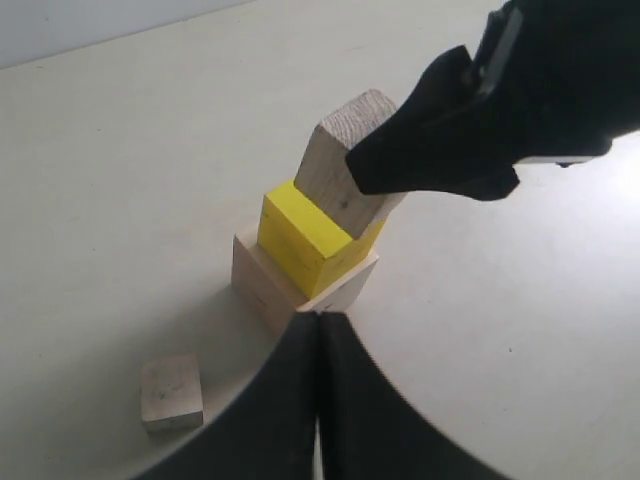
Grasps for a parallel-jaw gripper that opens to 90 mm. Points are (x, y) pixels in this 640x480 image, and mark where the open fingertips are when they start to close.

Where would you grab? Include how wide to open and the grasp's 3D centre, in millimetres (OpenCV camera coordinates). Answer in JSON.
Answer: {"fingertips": [[130, 406], [217, 390]], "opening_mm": 61, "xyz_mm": [-104, 132, 361]}

